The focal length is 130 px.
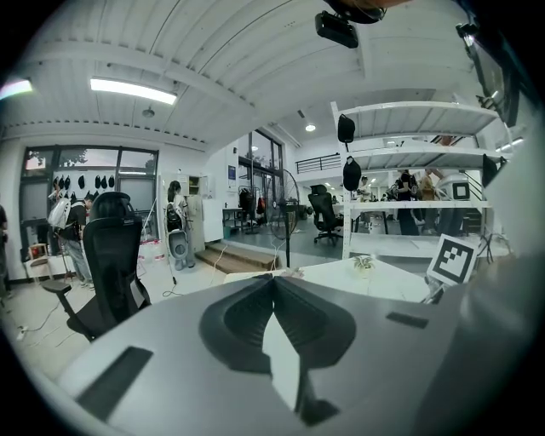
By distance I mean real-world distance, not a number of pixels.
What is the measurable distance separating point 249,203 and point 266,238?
147.6cm

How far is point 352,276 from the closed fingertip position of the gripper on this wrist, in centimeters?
44.6

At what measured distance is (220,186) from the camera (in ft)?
11.630

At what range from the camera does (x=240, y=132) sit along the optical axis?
2.364 m

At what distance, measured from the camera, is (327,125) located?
17.150 ft

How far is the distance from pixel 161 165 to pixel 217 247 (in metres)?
2.281

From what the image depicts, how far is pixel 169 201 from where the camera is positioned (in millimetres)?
1784

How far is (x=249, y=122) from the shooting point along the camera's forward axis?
213.9 cm

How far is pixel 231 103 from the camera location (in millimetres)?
1543

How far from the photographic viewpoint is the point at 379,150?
77.6cm

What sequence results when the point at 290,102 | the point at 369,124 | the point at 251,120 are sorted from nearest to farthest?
the point at 369,124, the point at 290,102, the point at 251,120

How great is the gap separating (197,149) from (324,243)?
3751 millimetres

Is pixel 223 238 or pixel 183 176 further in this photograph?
pixel 223 238

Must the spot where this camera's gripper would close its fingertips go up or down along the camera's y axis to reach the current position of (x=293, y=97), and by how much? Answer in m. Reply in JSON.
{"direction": "up", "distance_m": 1.922}

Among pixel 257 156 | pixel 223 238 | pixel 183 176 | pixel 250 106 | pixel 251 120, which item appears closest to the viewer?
pixel 250 106

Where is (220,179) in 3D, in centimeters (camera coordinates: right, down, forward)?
(-151.4, -108.3, 353.9)

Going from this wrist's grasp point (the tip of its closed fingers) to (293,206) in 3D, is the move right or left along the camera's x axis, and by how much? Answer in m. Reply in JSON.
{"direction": "right", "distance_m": 0.223}

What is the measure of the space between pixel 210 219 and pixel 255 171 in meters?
3.029

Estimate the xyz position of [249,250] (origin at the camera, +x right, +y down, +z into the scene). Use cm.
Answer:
(-43.4, 66.2, 238.1)

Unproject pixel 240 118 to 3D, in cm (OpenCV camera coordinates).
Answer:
(-64.9, -197.2, 219.5)

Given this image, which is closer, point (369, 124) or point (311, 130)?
point (369, 124)

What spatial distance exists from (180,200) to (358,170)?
95.33 inches

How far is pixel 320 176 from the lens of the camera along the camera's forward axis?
6834 millimetres

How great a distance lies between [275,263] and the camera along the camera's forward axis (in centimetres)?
194.1

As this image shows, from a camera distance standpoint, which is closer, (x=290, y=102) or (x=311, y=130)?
(x=290, y=102)

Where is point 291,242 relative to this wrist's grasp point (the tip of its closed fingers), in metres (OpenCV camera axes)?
(0.379, 0.481, 2.462)

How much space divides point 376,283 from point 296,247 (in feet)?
6.247
